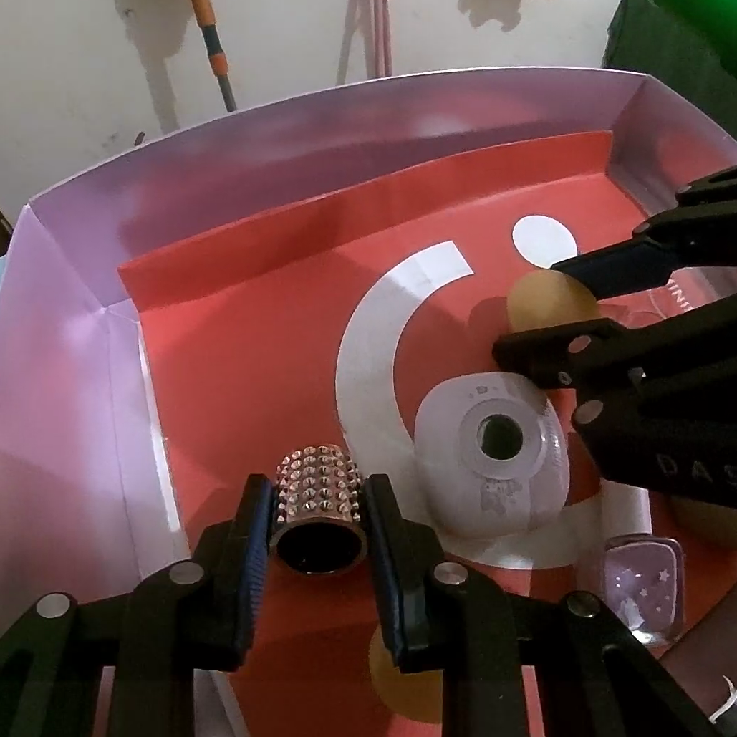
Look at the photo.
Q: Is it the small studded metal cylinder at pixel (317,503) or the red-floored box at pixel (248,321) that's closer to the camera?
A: the small studded metal cylinder
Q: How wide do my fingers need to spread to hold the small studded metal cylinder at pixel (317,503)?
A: approximately 2.0 centimeters
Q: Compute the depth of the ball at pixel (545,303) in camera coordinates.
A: approximately 14.1 centimeters
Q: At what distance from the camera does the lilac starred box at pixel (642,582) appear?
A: approximately 8.8 centimeters
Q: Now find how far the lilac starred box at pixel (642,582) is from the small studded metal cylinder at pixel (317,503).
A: approximately 9.6 centimeters
